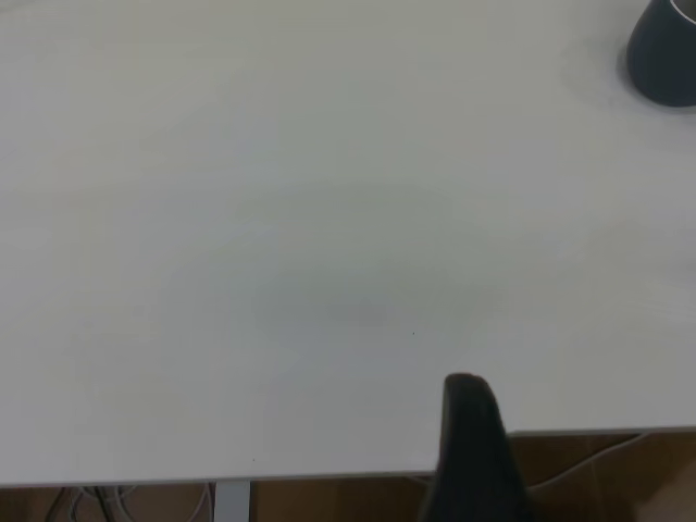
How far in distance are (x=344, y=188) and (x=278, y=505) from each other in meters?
0.785

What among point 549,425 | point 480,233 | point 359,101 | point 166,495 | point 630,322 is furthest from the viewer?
point 166,495

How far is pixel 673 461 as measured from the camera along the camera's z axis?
1.249 m

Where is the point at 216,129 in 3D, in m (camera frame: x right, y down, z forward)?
(-0.119, -0.119, 0.572)

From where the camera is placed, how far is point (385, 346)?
0.487m

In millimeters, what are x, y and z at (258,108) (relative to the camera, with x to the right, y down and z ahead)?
(-85, -140, 582)

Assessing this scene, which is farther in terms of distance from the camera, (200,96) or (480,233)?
(200,96)

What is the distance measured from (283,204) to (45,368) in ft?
0.700

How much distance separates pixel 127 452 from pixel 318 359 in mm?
144

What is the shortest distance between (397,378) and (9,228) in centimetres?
32.9

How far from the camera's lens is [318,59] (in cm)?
60.3

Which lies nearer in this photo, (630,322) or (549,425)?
(549,425)

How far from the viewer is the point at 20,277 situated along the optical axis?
1.690 ft

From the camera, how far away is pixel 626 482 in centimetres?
123.7

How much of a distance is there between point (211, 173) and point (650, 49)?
36.8 centimetres

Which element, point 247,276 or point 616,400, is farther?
point 247,276

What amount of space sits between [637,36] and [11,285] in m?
0.537

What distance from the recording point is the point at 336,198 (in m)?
0.541

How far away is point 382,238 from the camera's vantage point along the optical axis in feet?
1.723

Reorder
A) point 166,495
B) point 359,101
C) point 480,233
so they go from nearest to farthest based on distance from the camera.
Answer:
point 480,233
point 359,101
point 166,495

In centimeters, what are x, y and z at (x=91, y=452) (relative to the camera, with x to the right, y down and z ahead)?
(-18.0, 12.6, 45.9)

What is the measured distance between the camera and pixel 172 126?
575 millimetres

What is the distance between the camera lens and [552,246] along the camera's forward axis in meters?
0.519
